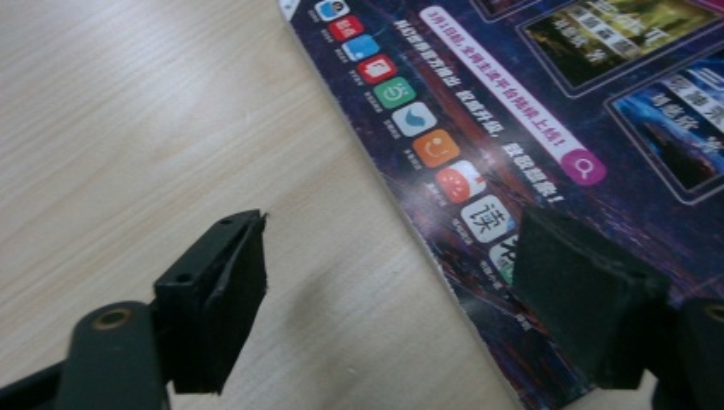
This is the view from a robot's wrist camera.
sensor-to-surface at x=364, y=265 distance: 12.0 centimeters
sensor-to-surface at x=379, y=62 distance: 15.4 centimeters
sensor-to-surface at x=357, y=364 distance: 10.7 centimeters
sensor-to-surface at x=707, y=38 distance: 13.3 centimeters
sensor-to-surface at x=432, y=36 distance: 15.5 centimeters
sensor-to-surface at x=405, y=106 distance: 14.2 centimeters
